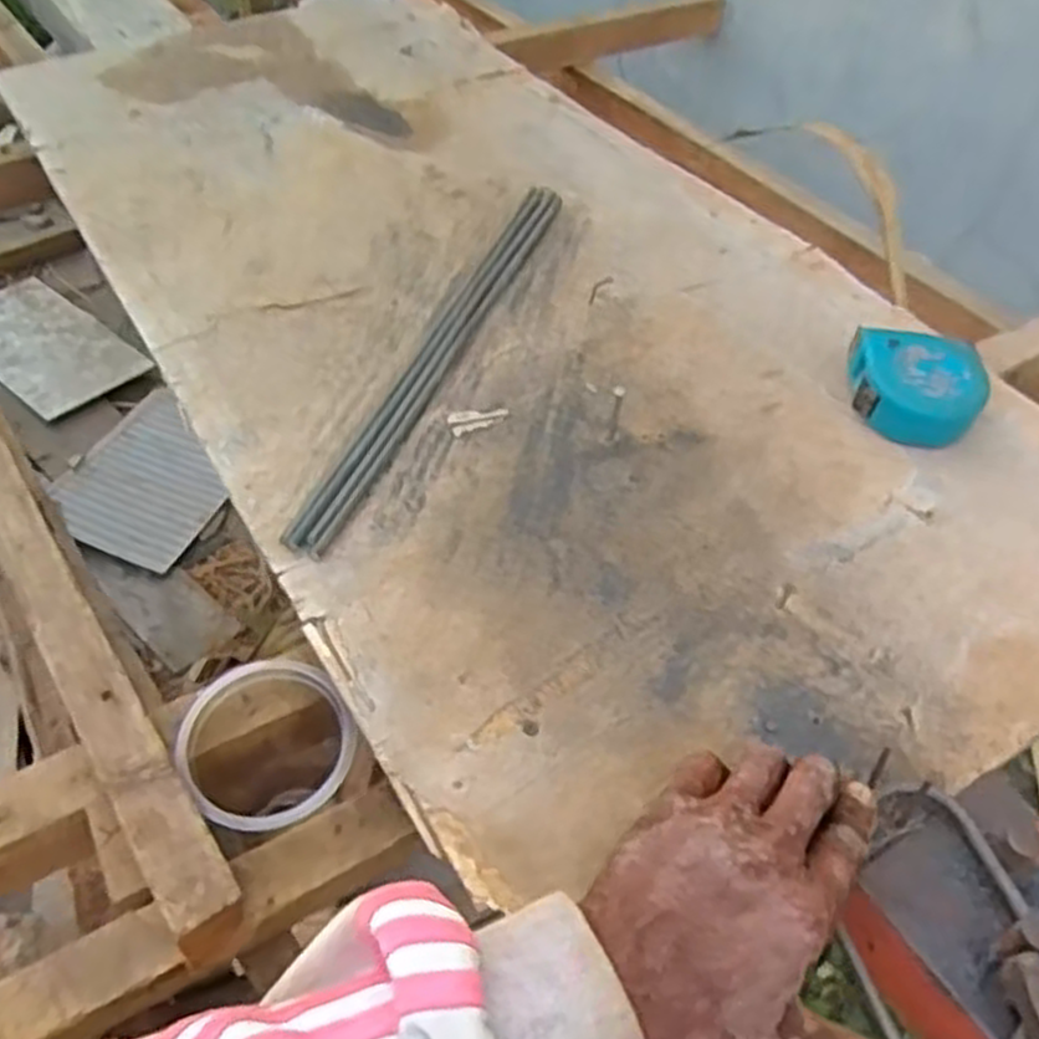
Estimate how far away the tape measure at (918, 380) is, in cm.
62.6
